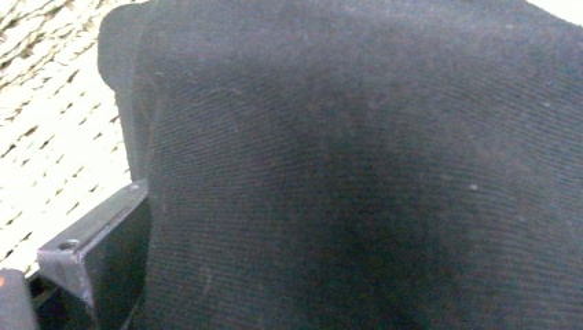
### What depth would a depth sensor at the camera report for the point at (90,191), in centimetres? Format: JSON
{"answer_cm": 11.2}

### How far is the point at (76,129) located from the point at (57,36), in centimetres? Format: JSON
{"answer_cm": 3.6}

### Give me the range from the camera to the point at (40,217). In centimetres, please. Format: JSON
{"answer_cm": 11.0}

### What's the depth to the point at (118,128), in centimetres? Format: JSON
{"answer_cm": 11.6}

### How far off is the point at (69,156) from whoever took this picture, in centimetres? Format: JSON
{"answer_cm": 11.4}

